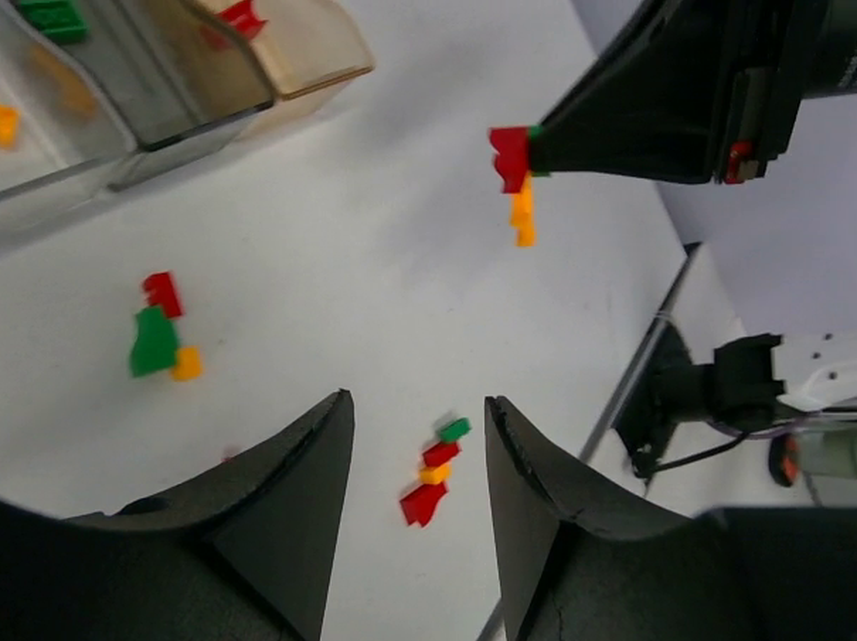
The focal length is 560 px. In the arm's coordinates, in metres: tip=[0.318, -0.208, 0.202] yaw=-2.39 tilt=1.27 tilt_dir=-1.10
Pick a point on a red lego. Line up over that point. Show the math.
Red lego: at (159, 286)
Spot straight below the gripper: (184, 447)
Offset right in the image ≈ -0.027 m
Offset up in the image ≈ 0.078 m
Image right, in the arm's axes = (cos(yaw), sin(yaw)) = (cos(-2.39), sin(-2.39)) = (-0.731, -0.683)
Image up, in the arm's axes = (-sin(yaw), cos(yaw)) = (0.683, -0.731)
Move = offset right × image right + offset up × image up = -0.027 × (-0.731, -0.683) + 0.078 × (0.683, -0.731) = (0.073, -0.039) m
Target = tip + move = (0.318, -0.208) + (0.073, -0.039) = (0.391, -0.247) m
Length of the move = √(0.073² + (-0.039)²) = 0.083 m
Already lined up (within 0.02 m)? 0.083 ≥ 0.02, so no
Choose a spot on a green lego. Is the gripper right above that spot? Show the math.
Green lego: at (155, 347)
Spot straight below the gripper: (184, 447)
Offset right in the image ≈ -0.025 m
Offset up in the image ≈ 0.047 m
Image right, in the arm's axes = (cos(yaw), sin(yaw)) = (cos(-2.39), sin(-2.39)) = (-0.731, -0.683)
Image up, in the arm's axes = (-sin(yaw), cos(yaw)) = (0.683, -0.731)
Move = offset right × image right + offset up × image up = -0.025 × (-0.731, -0.683) + 0.047 × (0.683, -0.731) = (0.050, -0.017) m
Target = tip + move = (0.318, -0.208) + (0.050, -0.017) = (0.368, -0.225) m
Length of the move = √(0.050² + (-0.017)²) = 0.053 m
Lined up (within 0.02 m)? 0.053 ≥ 0.02, so no
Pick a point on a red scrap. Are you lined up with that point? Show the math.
Red scrap: at (420, 505)
Spot straight below the gripper: (184, 447)
Offset right in the image ≈ 0.153 m
Offset up in the image ≈ -0.028 m
Image right, in the arm's axes = (cos(yaw), sin(yaw)) = (cos(-2.39), sin(-2.39)) = (-0.731, -0.683)
Image up, in the arm's axes = (-sin(yaw), cos(yaw)) = (0.683, -0.731)
Move = offset right × image right + offset up × image up = 0.153 × (-0.731, -0.683) + (-0.028) × (0.683, -0.731) = (-0.131, -0.084) m
Target = tip + move = (0.318, -0.208) + (-0.131, -0.084) = (0.187, -0.292) m
Length of the move = √((-0.131)² + (-0.084)²) = 0.156 m
Lined up (within 0.02 m)? 0.156 ≥ 0.02, so no
